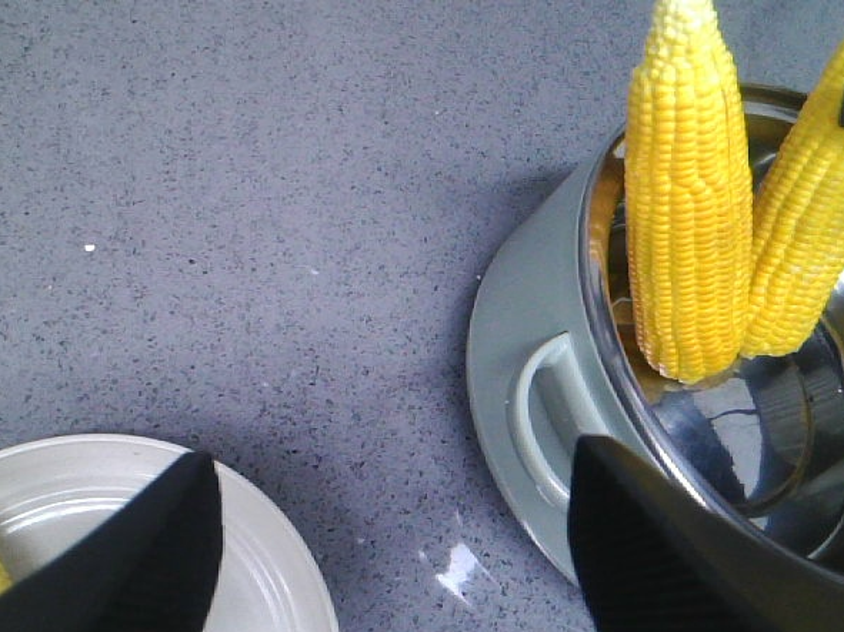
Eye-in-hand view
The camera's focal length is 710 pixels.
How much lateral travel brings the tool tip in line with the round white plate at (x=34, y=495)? 142 mm to the left
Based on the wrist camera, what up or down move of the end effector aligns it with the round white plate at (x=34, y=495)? 105 mm down
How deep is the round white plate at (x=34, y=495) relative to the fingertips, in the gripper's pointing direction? 144 mm
